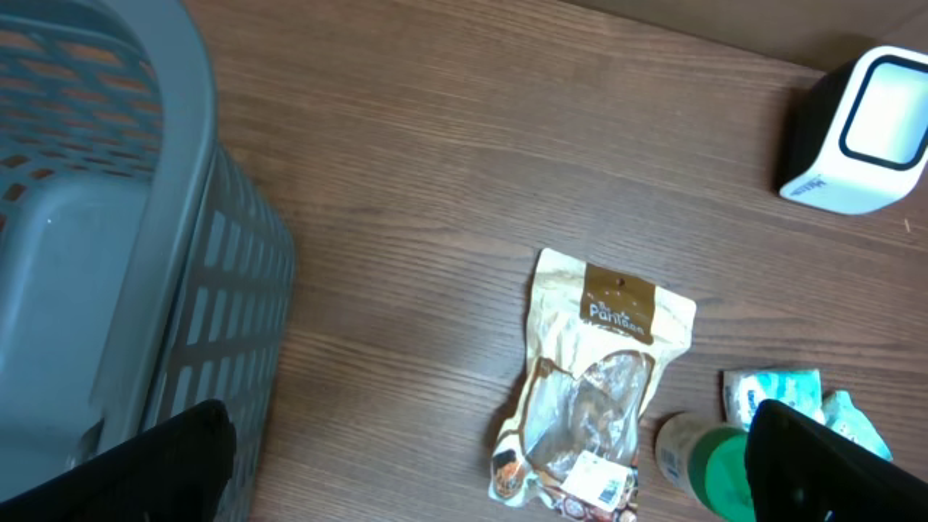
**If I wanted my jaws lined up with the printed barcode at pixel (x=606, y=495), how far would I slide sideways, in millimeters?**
Right: 117 millimeters.

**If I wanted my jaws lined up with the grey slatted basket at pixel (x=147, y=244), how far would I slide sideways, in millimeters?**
Left: 104 millimeters.

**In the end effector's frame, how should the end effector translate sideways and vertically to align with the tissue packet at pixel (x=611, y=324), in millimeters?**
Right: 125 millimeters and down: 155 millimeters.

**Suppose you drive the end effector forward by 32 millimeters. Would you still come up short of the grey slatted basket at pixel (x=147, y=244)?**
Yes.

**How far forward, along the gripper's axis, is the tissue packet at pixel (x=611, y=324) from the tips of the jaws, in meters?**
~0.272 meters.

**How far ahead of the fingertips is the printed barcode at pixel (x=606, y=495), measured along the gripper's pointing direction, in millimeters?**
~193 millimeters.

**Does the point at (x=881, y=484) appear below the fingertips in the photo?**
Yes.

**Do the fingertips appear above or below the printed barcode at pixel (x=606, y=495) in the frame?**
Above.

